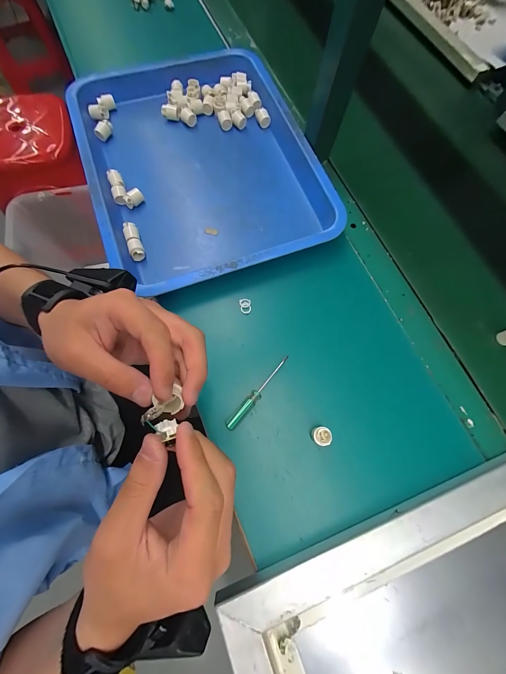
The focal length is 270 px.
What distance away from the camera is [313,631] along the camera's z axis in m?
0.281

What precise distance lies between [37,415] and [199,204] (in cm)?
36.3

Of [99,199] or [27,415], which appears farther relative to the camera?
[99,199]

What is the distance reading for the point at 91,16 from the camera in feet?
2.333

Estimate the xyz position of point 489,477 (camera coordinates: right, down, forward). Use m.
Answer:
(0.269, 0.161, 0.308)

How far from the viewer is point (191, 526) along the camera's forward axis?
144 millimetres

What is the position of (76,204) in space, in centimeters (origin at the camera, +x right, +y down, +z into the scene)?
(-57.7, -43.6, 88.4)

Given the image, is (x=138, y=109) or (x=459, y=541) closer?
(x=459, y=541)

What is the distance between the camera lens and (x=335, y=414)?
1.176 ft

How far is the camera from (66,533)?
0.283 m

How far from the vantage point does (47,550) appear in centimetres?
25.9

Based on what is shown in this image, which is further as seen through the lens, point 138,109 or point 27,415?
point 138,109

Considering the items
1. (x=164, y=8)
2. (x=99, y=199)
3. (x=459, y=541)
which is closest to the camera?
(x=459, y=541)

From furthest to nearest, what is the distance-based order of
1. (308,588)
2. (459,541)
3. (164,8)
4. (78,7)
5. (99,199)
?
(78,7) > (164,8) > (99,199) > (459,541) > (308,588)

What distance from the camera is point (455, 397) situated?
1.167ft

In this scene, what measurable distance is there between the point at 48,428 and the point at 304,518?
32.0cm

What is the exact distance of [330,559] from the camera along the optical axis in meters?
0.282

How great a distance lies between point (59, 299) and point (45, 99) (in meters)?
1.112

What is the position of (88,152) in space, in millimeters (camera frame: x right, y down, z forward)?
(-254, -284, 415)

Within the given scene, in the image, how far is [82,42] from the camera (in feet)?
2.394

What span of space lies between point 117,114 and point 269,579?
29.10 inches

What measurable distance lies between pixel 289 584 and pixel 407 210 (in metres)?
0.572

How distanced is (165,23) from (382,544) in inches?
43.05
